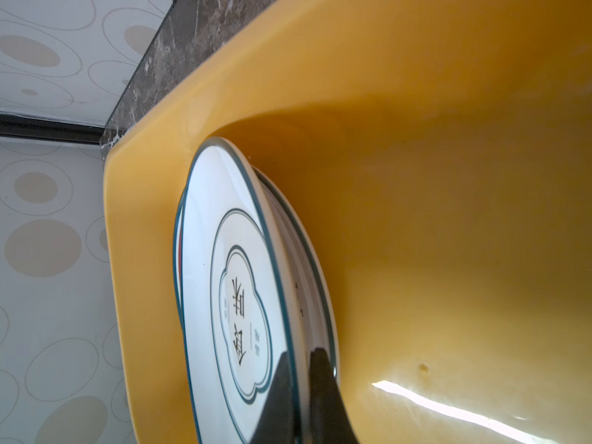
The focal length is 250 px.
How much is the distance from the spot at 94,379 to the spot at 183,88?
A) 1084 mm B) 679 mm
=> B) 679 mm
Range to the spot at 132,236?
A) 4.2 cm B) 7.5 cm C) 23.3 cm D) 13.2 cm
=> C) 23.3 cm
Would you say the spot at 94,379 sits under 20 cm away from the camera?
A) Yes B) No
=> B) No
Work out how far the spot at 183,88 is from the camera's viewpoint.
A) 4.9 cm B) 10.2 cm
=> B) 10.2 cm
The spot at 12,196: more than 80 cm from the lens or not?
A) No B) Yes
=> A) No
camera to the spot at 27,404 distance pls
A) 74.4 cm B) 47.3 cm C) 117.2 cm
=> B) 47.3 cm
